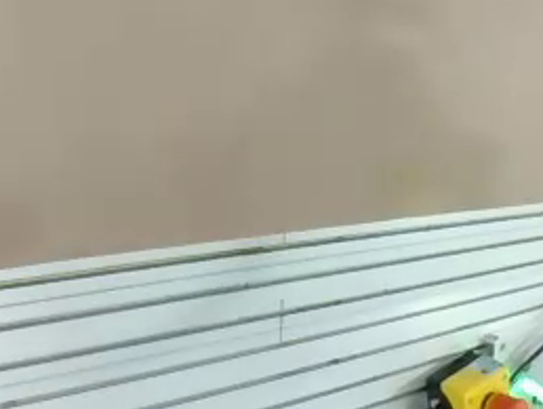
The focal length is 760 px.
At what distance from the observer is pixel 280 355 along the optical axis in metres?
0.679

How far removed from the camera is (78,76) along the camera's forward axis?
0.385 metres

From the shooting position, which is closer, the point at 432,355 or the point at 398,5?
the point at 398,5

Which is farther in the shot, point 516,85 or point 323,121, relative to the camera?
point 516,85

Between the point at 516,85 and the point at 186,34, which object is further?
the point at 516,85

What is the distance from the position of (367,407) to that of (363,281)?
14.0cm

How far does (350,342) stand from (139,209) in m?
0.366

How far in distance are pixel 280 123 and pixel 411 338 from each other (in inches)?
15.24

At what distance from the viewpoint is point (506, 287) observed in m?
0.851

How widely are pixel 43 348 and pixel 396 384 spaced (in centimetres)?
38.7

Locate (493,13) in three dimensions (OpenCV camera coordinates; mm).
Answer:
(168, -149, 559)

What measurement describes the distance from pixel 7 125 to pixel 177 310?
0.279 m

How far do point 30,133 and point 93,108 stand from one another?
0.037 metres

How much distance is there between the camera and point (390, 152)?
0.522 metres

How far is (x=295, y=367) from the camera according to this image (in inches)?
27.27

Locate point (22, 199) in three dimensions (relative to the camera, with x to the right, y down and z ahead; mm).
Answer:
(-128, -4, 379)

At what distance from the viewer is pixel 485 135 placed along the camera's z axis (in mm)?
577

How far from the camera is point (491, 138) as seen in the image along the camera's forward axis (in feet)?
1.907

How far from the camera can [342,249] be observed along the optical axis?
700mm

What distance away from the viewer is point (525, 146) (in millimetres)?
609

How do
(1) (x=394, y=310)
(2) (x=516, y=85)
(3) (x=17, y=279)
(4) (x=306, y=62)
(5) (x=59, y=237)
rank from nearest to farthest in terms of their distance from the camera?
1. (5) (x=59, y=237)
2. (4) (x=306, y=62)
3. (3) (x=17, y=279)
4. (2) (x=516, y=85)
5. (1) (x=394, y=310)

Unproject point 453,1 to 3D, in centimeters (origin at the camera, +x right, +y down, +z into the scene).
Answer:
(12.9, -14.9, 53.1)

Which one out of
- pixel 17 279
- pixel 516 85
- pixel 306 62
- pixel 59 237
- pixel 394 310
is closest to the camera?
pixel 59 237
